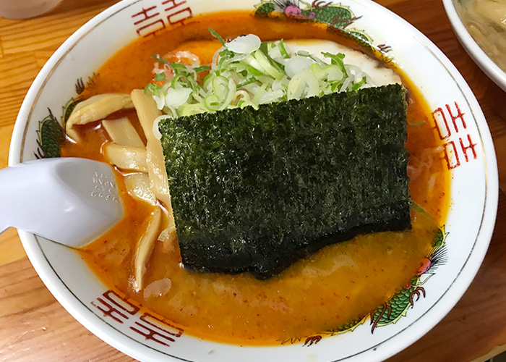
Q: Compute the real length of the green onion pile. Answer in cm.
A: 9.0 centimeters
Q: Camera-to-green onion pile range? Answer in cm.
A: 25.1 centimeters
